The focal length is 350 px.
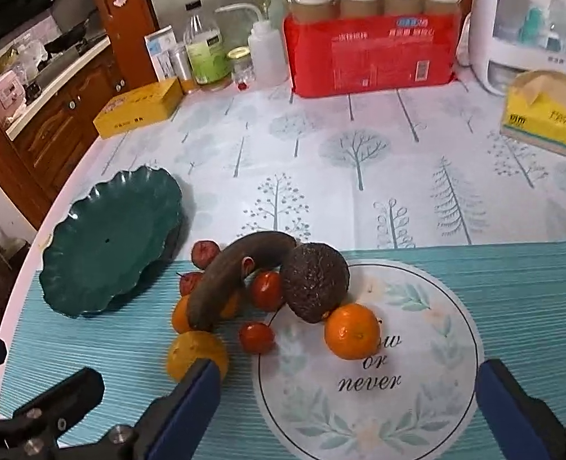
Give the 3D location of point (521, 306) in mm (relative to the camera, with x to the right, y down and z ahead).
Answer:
(222, 69, 262)

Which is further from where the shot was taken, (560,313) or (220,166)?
(220,166)

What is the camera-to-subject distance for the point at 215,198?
0.44m

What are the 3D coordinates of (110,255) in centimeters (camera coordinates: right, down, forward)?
(-22.8, 2.8, 41.0)

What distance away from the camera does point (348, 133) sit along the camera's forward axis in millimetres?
474

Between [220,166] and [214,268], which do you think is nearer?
[214,268]

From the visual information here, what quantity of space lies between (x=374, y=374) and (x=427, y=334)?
0.196ft

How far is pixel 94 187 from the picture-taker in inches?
19.18

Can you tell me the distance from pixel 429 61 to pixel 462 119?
0.401 ft

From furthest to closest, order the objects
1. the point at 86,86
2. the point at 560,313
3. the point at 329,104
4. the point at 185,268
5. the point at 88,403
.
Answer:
the point at 86,86 → the point at 329,104 → the point at 185,268 → the point at 560,313 → the point at 88,403

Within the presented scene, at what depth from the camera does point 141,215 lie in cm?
44.6

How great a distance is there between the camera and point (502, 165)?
0.38m

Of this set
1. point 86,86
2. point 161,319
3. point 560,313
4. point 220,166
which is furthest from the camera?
point 86,86

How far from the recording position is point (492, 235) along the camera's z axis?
318 millimetres

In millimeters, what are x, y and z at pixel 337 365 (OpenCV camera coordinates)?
(44, 114, 272)

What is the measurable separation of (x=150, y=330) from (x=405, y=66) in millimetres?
528

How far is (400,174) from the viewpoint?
0.40m

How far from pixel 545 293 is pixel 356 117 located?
1.189 ft

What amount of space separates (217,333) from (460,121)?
444 mm

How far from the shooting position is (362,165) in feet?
1.39

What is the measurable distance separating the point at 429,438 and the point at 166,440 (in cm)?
22.7

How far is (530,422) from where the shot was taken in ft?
0.20

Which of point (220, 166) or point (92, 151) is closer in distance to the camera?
point (220, 166)
